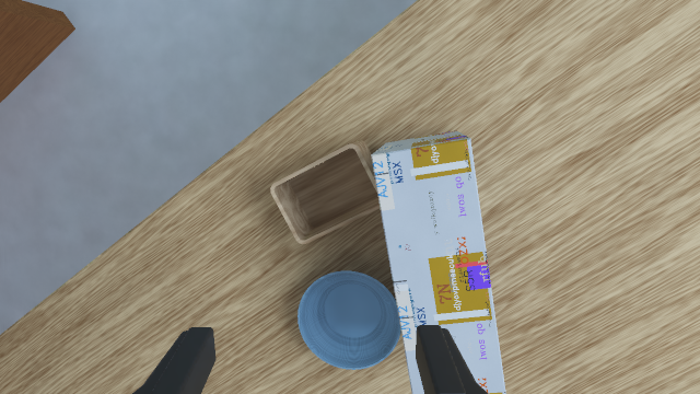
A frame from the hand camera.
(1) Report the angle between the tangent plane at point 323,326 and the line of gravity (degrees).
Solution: 46
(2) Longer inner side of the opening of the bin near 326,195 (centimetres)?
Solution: 7.6
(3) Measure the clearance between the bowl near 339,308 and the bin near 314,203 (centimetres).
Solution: 3.6
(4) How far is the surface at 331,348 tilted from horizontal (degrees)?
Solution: 49
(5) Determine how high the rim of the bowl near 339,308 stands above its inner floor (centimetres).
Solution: 2.2
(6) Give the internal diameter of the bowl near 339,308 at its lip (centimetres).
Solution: 9.1
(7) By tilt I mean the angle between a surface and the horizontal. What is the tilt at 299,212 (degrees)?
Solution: 89
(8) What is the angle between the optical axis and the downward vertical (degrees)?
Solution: 13
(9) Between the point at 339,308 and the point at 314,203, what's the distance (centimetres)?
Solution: 10.3
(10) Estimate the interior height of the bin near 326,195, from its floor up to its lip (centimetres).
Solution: 4.6
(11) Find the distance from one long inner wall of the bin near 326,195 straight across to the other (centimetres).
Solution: 5.1
